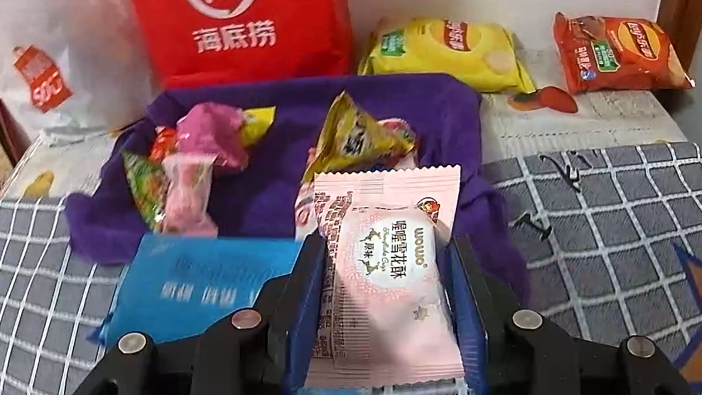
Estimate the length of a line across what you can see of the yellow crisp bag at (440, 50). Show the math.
Real span ≈ 17.9 cm
Edge pixels: (370, 40), (525, 64)
Span in pixels = sqrt((525 - 370)^2 + (64 - 40)^2) = 157 px
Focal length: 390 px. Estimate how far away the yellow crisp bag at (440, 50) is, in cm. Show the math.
Distance = focal length * real span / span in pixels = 390 * 17.9 / 157 = 44.5 cm
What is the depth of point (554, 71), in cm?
45.7
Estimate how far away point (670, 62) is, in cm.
40.2
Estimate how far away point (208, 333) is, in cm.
6.9
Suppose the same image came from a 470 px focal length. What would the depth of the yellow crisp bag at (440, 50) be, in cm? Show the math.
Distance = focal length * real span / span in pixels = 470 * 17.9 / 157 = 53.6 cm
